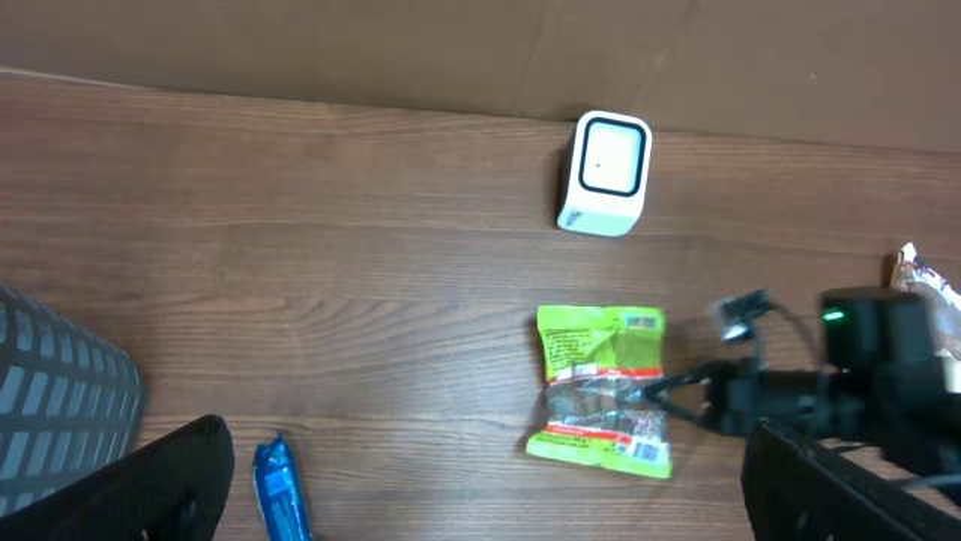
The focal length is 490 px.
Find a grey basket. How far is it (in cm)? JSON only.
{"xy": [71, 382], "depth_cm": 33.2}
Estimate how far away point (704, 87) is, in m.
0.60
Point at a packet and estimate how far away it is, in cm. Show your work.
Pixel: (605, 430)
Endpoints: (597, 466), (611, 307)
Size in pixels = sqrt((611 - 597)^2 + (466 - 307)^2) = 160 px
Physical size: about 17.5 cm
Distance = focal length * physical size / size in pixels = 490 * 17.5 / 160 = 53.6 cm
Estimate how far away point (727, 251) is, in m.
0.62
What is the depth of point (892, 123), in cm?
66.4
